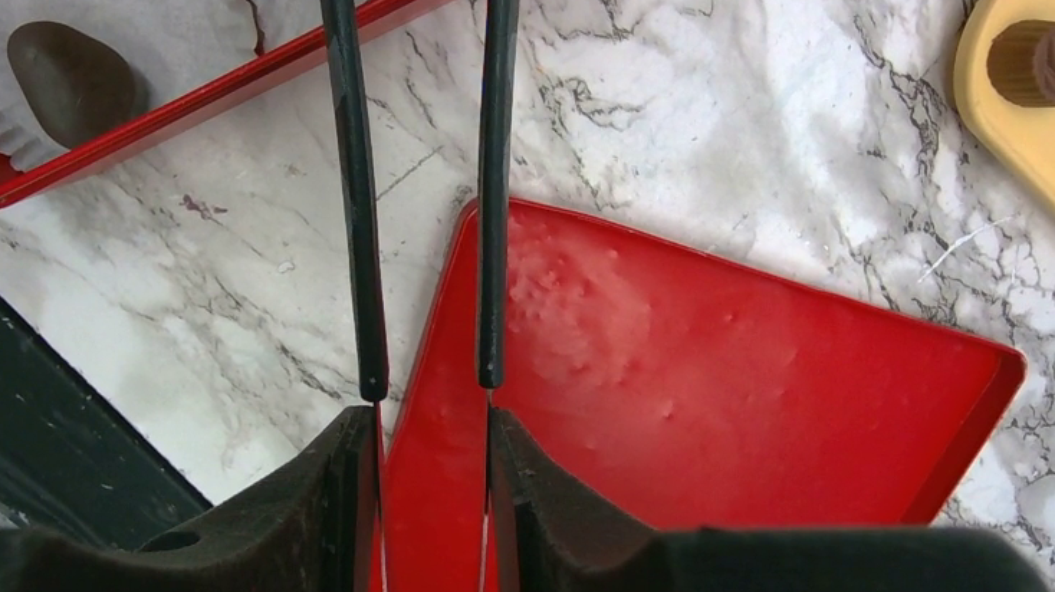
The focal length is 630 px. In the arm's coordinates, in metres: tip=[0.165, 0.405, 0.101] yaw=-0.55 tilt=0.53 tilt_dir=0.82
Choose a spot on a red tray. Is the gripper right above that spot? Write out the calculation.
Red tray: at (745, 401)
Going straight down, the gripper lands at: (415, 311)
Offset right in the image ≈ 0.135 m
Offset up in the image ≈ -0.045 m
Image right, in the arm's axes = (cos(yaw), sin(yaw)) = (cos(-0.55), sin(-0.55)) = (0.853, -0.523)
Image up, in the arm's axes = (-sin(yaw), cos(yaw)) = (0.523, 0.853)
Move = offset right × image right + offset up × image up = 0.135 × (0.853, -0.523) + (-0.045) × (0.523, 0.853) = (0.092, -0.109) m
Target = tip + move = (0.165, 0.405) + (0.092, -0.109) = (0.257, 0.296) m
Distance to move = √(0.092² + (-0.109)²) = 0.143 m
Lined up (within 0.02 m)? 0.143 ≥ 0.02, so no
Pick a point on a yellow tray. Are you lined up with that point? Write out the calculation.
Yellow tray: at (1016, 130)
Going straight down, the gripper lands at: (415, 311)
Offset right in the image ≈ 0.218 m
Offset up in the image ≈ 0.061 m
Image right, in the arm's axes = (cos(yaw), sin(yaw)) = (cos(-0.55), sin(-0.55)) = (0.853, -0.523)
Image up, in the arm's axes = (-sin(yaw), cos(yaw)) = (0.523, 0.853)
Move = offset right × image right + offset up × image up = 0.218 × (0.853, -0.523) + 0.061 × (0.523, 0.853) = (0.218, -0.062) m
Target = tip + move = (0.165, 0.405) + (0.218, -0.062) = (0.383, 0.343) m
Distance to move = √(0.218² + (-0.062)²) = 0.227 m
Lined up (within 0.02 m)? 0.227 ≥ 0.02, so no
